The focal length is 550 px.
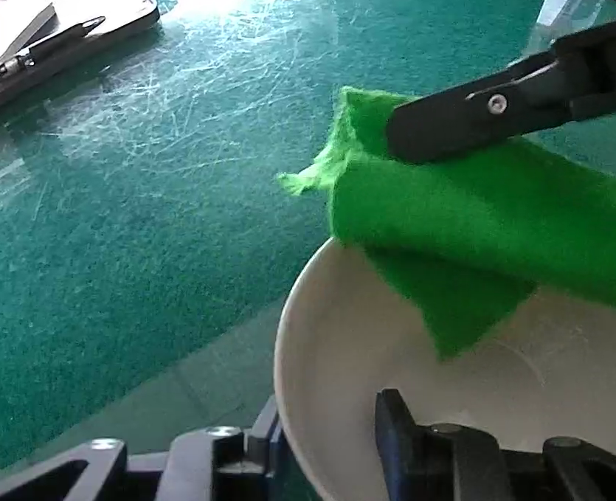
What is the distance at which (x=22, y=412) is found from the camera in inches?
6.91

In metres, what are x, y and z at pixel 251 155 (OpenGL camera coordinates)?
(-0.025, 0.042, -0.241)

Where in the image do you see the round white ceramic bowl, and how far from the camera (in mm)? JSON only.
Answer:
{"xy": [484, 400], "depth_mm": 157}

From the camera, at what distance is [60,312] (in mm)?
199

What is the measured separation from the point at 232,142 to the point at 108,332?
0.103 m

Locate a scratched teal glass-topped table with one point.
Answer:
(144, 208)

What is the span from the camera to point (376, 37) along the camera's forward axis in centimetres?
29.2

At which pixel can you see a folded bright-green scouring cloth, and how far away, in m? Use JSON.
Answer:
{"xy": [506, 237], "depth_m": 0.132}

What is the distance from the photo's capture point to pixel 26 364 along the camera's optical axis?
187 millimetres

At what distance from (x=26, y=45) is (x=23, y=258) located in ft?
0.549

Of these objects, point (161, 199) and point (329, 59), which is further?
point (329, 59)

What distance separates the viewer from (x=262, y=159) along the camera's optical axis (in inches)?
9.40

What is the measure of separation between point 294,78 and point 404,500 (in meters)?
0.224

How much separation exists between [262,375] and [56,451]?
0.255 feet

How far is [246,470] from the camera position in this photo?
9.6 centimetres

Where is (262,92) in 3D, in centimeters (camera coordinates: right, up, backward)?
(-2.3, 7.9, -26.7)

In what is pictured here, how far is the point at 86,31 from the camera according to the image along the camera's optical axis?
298 mm

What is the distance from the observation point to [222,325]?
19.2 cm

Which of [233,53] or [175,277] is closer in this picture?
[175,277]

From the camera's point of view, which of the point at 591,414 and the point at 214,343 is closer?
the point at 591,414
